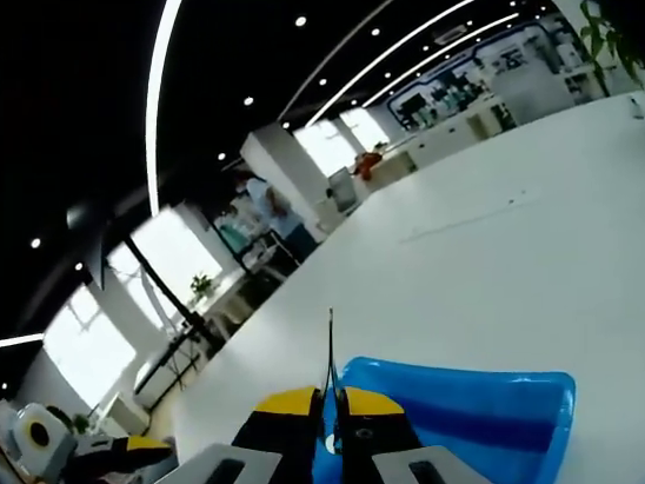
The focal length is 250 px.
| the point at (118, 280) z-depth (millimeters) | 2893 |
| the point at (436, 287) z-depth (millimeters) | 277 |
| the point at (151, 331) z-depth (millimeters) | 2985 |
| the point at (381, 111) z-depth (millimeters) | 4910 |
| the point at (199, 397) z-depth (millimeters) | 428 |
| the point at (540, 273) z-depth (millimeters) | 170 |
